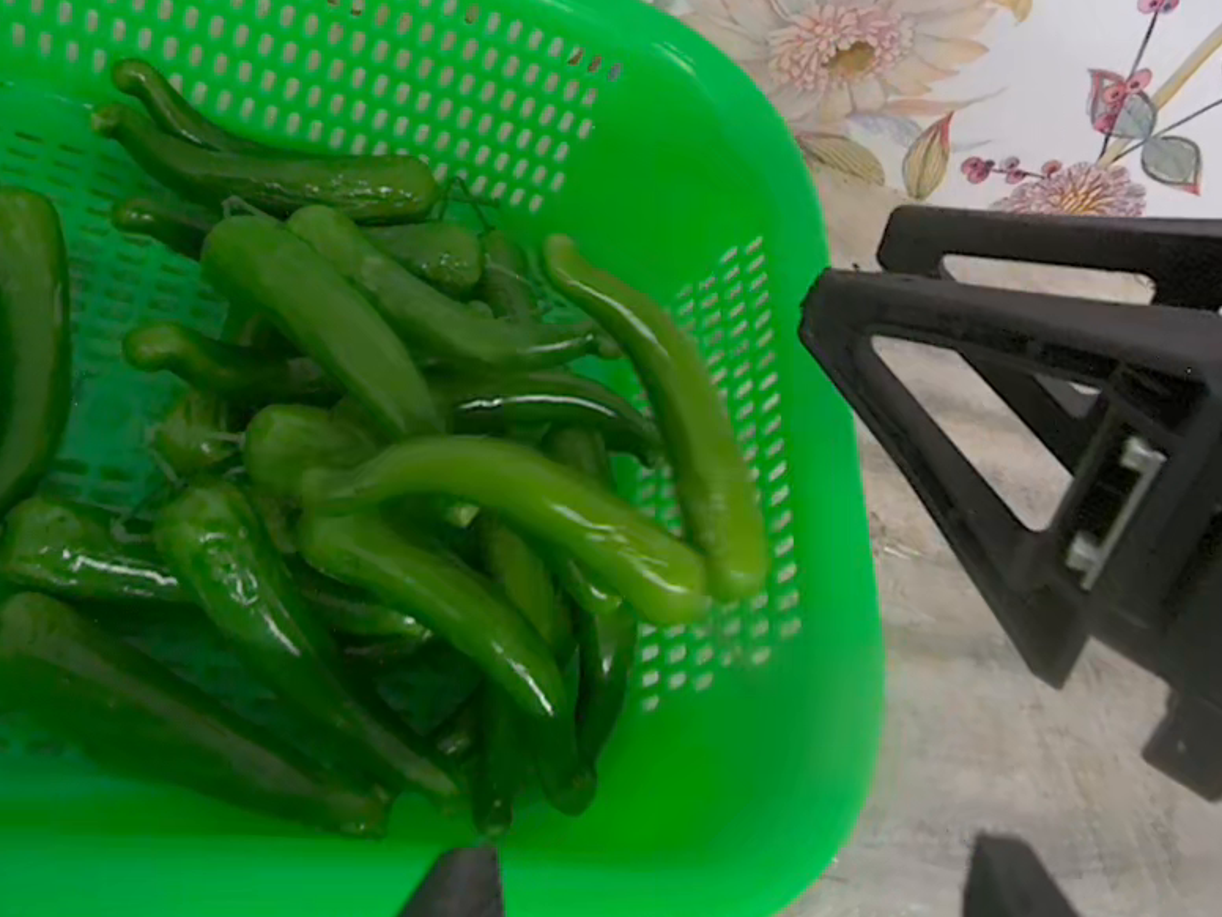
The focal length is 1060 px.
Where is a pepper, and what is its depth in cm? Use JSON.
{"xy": [698, 438], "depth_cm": 29.0}
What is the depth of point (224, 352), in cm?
27.4
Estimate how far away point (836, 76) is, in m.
0.491
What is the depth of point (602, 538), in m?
0.260
